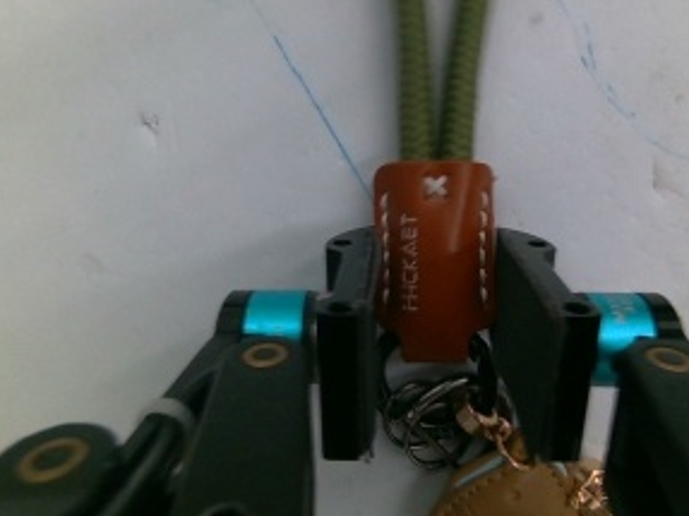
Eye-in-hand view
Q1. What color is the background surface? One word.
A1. White

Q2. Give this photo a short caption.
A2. A robot gripper holds the leather tab of a keychain lanyard.

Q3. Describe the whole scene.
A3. Two black gripper fingers close around a reddish-brown leather tab with white stitching, which has a green braided cord at its top. Metal rings and a tan item with gold-toned hardware are below it. The pale background has blue pen-like lines and a few marks.

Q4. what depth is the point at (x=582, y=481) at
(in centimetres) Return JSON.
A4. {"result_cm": 10.7}

